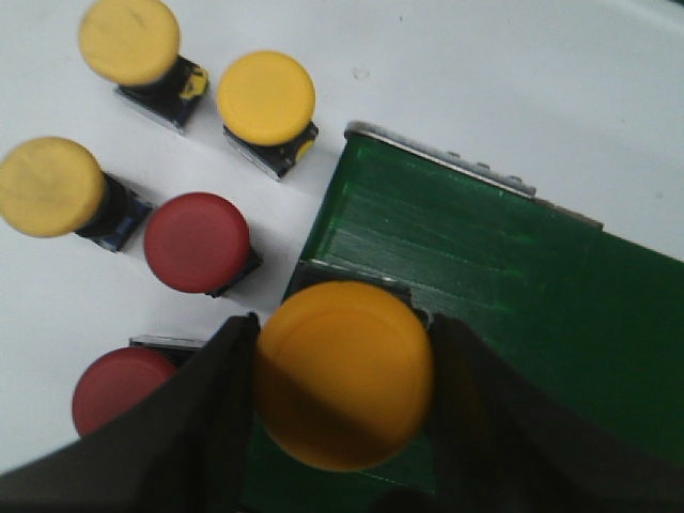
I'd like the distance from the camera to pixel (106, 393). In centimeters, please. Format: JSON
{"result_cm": 18.6}
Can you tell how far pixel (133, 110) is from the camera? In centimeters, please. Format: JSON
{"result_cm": 27.2}
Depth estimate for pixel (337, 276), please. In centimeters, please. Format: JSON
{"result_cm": 17.4}
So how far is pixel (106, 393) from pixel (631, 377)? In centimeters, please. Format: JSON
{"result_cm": 20.1}
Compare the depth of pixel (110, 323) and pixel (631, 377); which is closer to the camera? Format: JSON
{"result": "pixel (631, 377)"}
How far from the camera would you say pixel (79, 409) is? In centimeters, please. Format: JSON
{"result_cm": 18.5}
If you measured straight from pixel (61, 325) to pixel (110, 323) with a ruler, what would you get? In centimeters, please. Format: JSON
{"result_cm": 2.3}
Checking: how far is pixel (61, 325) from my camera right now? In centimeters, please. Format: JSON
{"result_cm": 25.7}
